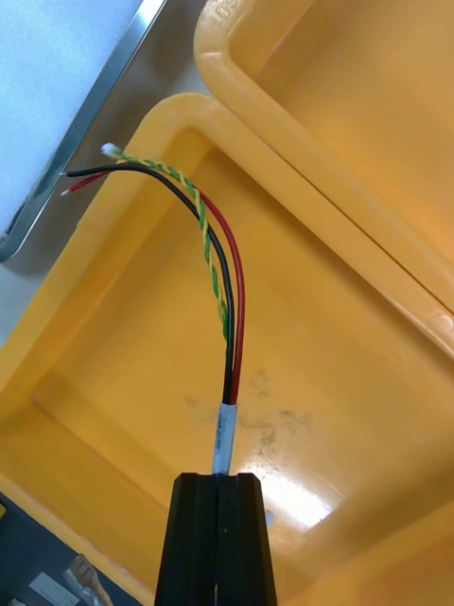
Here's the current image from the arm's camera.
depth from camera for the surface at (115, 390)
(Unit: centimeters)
30.5 centimeters

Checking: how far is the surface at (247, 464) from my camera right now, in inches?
11.9 inches

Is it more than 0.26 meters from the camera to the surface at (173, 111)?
no

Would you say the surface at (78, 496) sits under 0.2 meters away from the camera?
no

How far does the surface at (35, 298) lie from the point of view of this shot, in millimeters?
218 millimeters

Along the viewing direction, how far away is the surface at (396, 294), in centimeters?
17.5 centimeters

